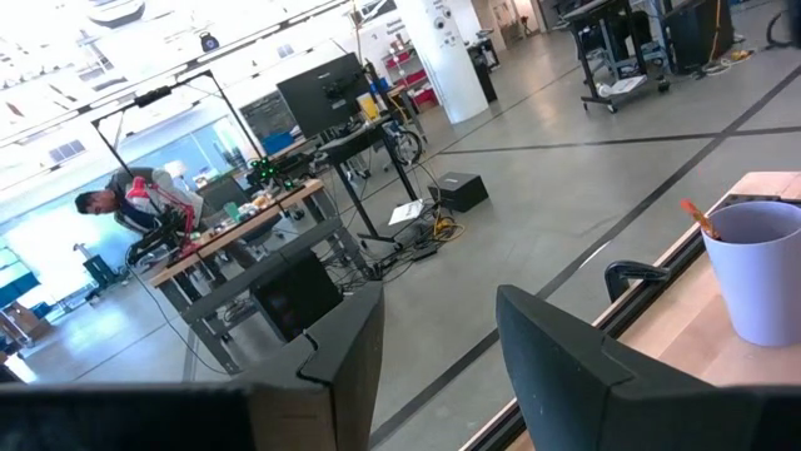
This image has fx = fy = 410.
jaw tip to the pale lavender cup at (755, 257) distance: 39.2 cm
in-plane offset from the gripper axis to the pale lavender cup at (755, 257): 30.2 cm to the right; 9.0 cm down
